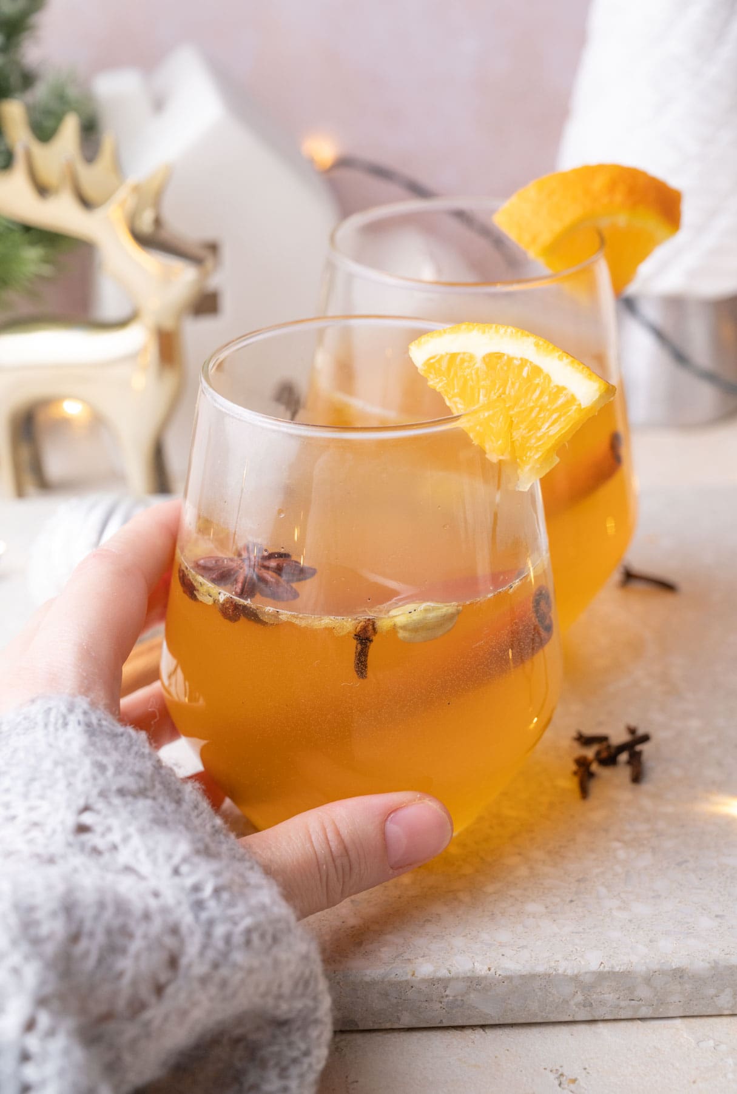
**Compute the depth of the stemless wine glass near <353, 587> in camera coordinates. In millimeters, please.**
About 363 mm from the camera.

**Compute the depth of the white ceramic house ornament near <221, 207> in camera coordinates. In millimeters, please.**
About 695 mm from the camera.

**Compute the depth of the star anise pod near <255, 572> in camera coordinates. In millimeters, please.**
About 370 mm from the camera.

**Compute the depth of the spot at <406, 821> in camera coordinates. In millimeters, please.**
About 372 mm from the camera.

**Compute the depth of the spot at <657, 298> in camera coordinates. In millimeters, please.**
About 710 mm from the camera.

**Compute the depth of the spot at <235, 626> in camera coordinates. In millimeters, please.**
About 375 mm from the camera.

